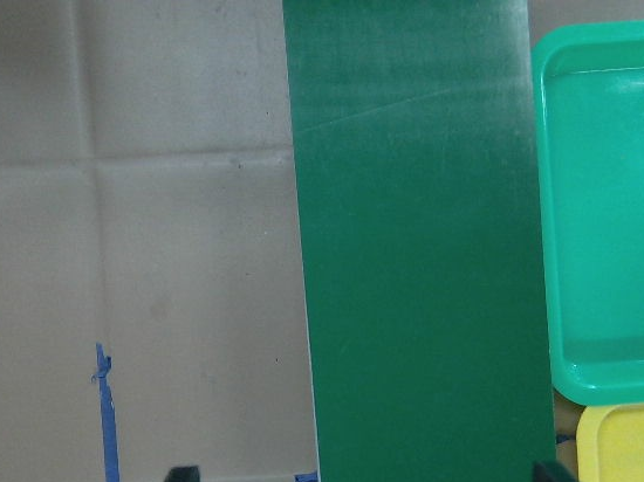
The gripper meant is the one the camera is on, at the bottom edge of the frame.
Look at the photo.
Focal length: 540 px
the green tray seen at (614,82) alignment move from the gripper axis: 7.9 in to the right / 7.2 in up
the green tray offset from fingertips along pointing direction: 10.0 in
